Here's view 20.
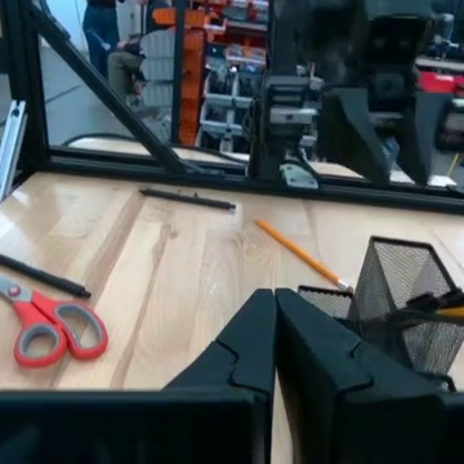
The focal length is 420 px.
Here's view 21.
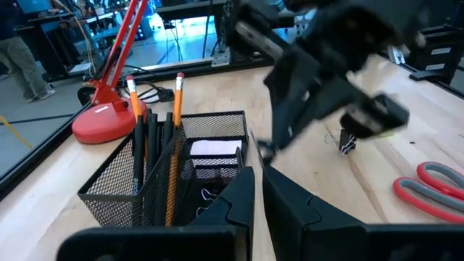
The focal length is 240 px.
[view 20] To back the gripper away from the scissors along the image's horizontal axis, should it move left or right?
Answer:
Right
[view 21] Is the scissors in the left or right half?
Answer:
Right
